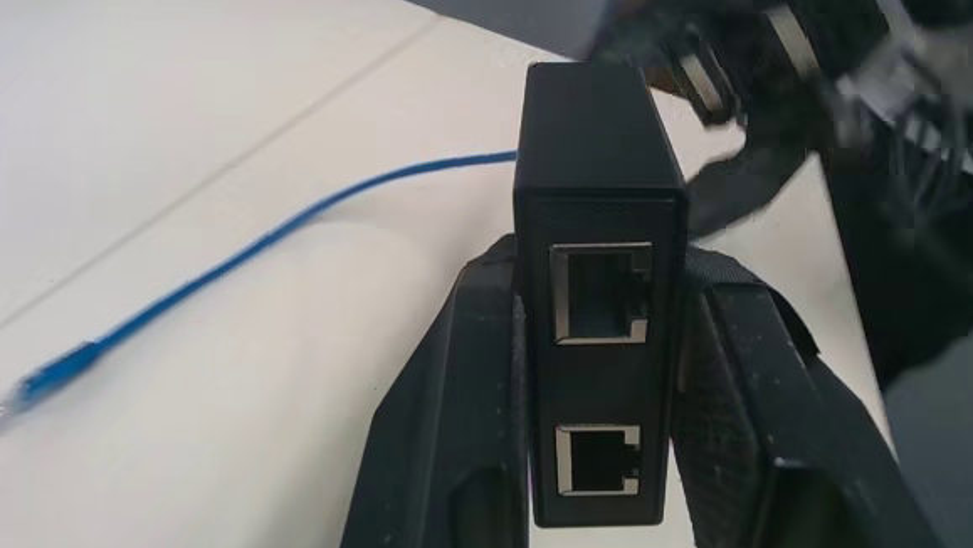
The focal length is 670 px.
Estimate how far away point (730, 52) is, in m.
0.19
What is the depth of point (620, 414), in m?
0.09
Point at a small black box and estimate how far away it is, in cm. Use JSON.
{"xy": [599, 180], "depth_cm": 7.6}
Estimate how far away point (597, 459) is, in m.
0.09
